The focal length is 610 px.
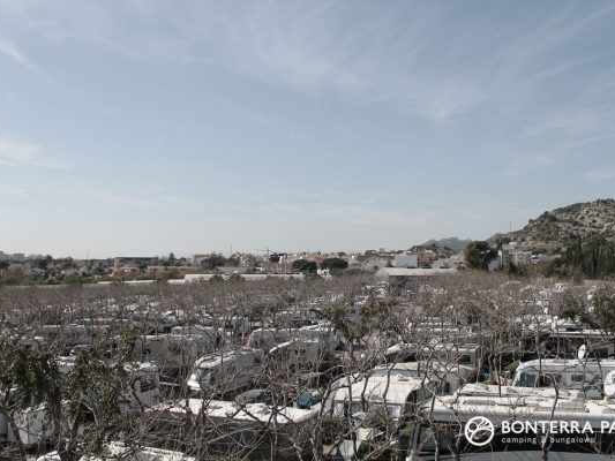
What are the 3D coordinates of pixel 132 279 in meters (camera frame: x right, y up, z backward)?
(-18.74, -5.25, -64.93)

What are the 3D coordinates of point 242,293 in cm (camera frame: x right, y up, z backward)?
(-414, -403, -3896)

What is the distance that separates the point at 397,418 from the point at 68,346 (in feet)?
58.0

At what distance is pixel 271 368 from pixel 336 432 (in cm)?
246

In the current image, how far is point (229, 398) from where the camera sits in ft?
57.1

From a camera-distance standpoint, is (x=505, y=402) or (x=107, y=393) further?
(x=505, y=402)

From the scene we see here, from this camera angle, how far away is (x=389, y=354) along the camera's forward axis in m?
21.2

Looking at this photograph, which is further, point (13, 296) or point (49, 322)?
point (13, 296)

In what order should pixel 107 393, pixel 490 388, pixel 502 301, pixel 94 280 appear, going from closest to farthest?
1. pixel 107 393
2. pixel 490 388
3. pixel 502 301
4. pixel 94 280

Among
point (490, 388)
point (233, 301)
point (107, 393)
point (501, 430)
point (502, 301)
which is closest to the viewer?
point (107, 393)

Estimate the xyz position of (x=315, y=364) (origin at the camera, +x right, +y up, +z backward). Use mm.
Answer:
(198, -3301, -14963)

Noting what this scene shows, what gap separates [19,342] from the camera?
7.09 meters

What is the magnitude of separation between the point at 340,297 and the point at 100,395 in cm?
2711

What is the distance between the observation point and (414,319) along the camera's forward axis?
22.2 m

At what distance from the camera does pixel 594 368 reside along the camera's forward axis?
17241 millimetres

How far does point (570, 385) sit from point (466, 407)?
603 centimetres

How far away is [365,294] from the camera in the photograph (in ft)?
142

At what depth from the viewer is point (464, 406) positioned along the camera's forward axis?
1148cm

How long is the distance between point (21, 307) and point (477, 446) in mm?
25341

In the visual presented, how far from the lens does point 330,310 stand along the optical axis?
44.0ft

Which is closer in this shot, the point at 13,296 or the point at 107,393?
the point at 107,393

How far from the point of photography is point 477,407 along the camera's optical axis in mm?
11291

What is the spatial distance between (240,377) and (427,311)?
42.6ft
